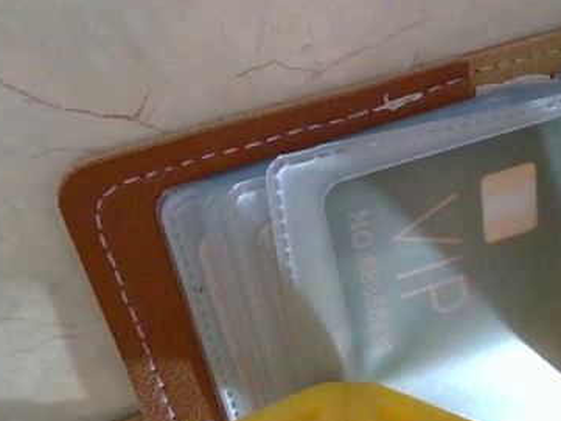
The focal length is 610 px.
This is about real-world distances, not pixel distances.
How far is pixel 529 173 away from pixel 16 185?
0.068 meters

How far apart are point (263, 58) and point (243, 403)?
0.163 ft

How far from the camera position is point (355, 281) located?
8.4 cm

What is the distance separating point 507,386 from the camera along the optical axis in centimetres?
9.9

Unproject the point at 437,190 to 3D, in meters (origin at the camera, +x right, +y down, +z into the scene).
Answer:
(0.022, -0.003, 0.082)

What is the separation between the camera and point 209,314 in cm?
8.5

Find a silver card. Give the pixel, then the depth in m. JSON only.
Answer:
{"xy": [476, 261], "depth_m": 0.088}

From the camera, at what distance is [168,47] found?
2.99 inches

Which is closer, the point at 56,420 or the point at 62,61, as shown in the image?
the point at 62,61

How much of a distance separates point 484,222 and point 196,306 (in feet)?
0.138

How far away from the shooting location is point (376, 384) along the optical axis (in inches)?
3.45

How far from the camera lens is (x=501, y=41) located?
8.7 cm

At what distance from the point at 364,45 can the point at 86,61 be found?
0.036 metres

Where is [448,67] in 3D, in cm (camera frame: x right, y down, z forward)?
(2.4, -2.0, 8.3)

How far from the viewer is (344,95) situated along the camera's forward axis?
8.1cm

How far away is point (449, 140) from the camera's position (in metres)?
0.078
